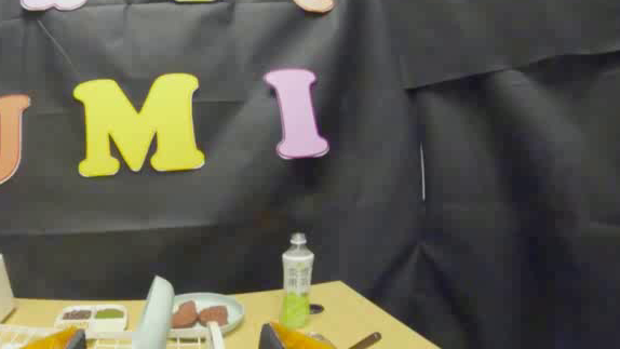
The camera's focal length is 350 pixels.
[request] What is the direct line distance between the green-labelled bottle at pixel (297, 282) and the small divided tray at pixel (93, 318) in centimetres?
[reply] ~44 centimeters
[request] how far away is the surface at (232, 179) from the round dish at pixel (236, 310)
(Unit: centimetres)
[reply] ~41 centimeters
[request] Say which is nearer to the lens: the dark utensil at pixel (362, 343) or the green-labelled bottle at pixel (297, 282).
[reply] the dark utensil
[request] Which is nearest the camera out of the surface at (287, 76) and the small divided tray at pixel (93, 318)?
[reply] the small divided tray at pixel (93, 318)
[request] Which of the two, the round dish at pixel (236, 310) or the surface at (295, 38), is further from the camera?
[reply] the surface at (295, 38)
